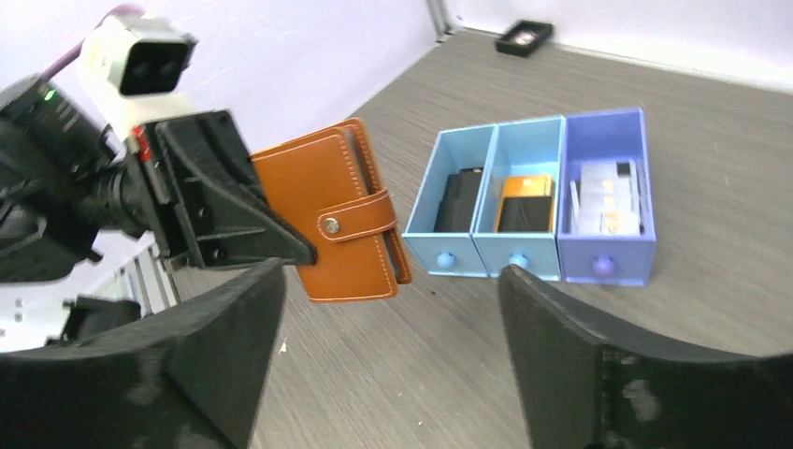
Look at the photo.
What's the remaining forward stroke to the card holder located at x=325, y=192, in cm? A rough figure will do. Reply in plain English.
8 cm more.
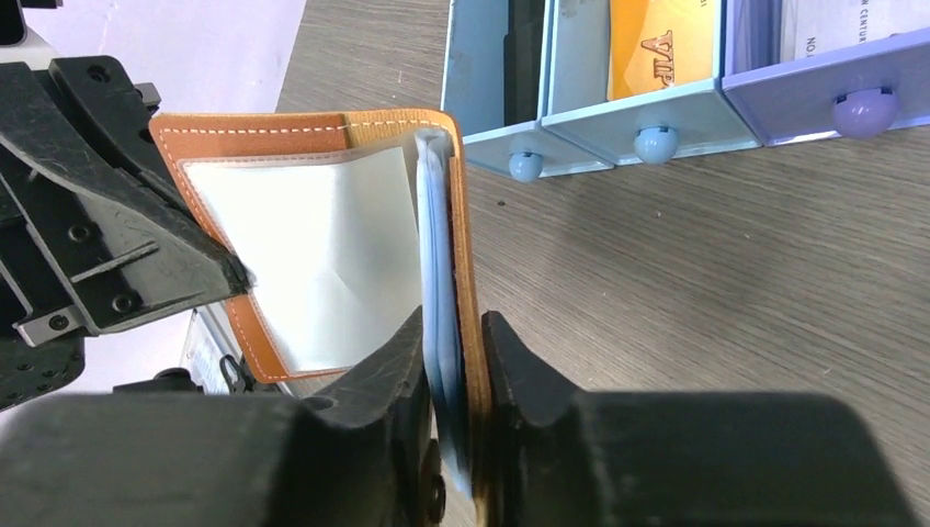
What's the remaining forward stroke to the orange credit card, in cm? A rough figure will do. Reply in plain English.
16 cm more.
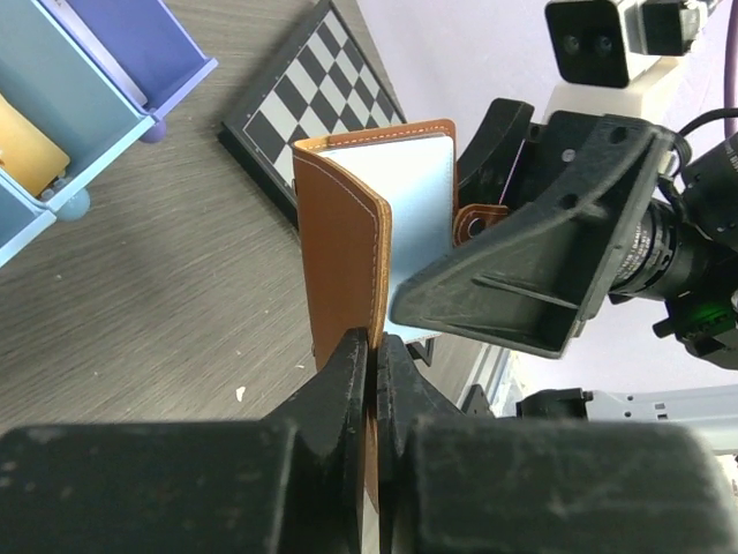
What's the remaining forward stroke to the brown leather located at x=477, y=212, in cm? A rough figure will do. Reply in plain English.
8 cm more.
